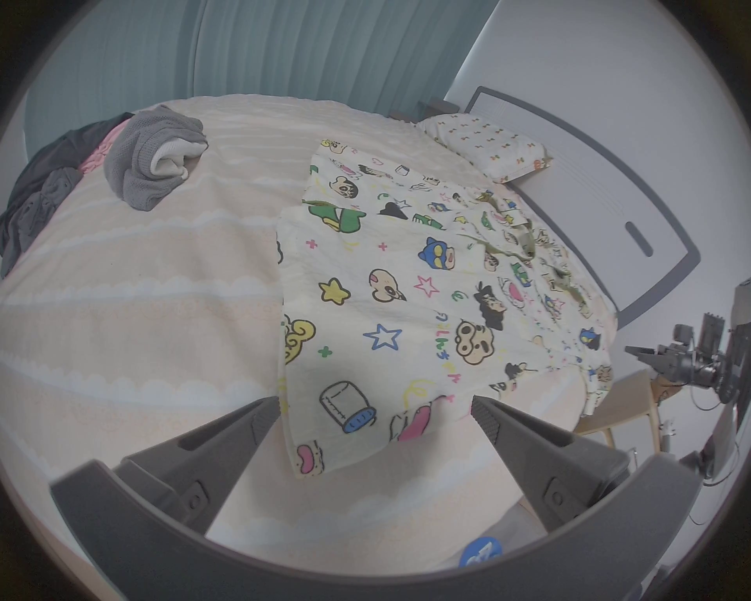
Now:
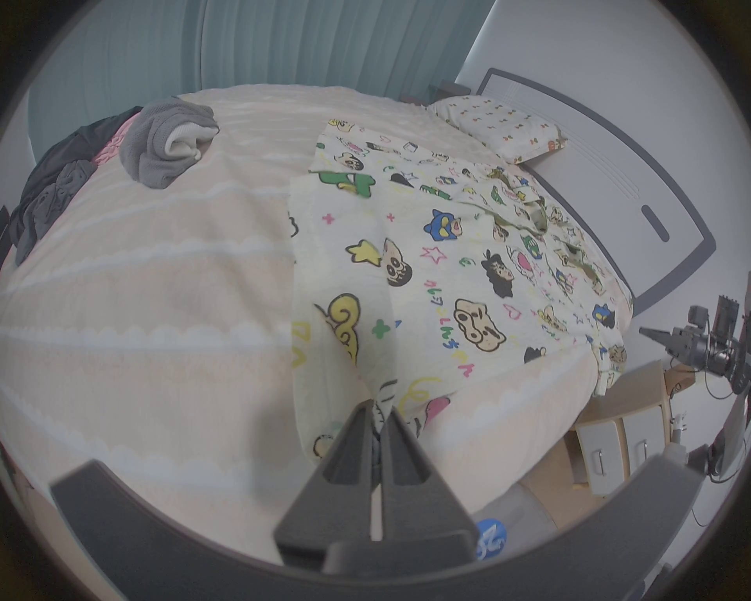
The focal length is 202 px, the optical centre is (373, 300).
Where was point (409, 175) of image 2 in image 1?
[402, 202]
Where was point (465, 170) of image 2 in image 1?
[455, 195]
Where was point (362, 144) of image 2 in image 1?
[354, 167]
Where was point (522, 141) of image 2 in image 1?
[509, 161]
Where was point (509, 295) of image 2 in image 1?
[500, 328]
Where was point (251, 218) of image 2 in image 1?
[241, 255]
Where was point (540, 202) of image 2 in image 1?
[527, 225]
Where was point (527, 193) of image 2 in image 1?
[515, 216]
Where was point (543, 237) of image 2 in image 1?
[531, 262]
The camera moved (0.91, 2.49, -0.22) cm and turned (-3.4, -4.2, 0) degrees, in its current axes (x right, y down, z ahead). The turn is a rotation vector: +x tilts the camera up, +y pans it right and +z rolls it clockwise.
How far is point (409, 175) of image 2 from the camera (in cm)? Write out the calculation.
Match in image 1: (402, 202)
Lens distortion: too large to triangulate
Depth by eye ~ 25.3 cm
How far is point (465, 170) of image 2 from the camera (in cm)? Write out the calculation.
Match in image 1: (455, 195)
Lens distortion: too large to triangulate
Depth by eye ~ 33.1 cm
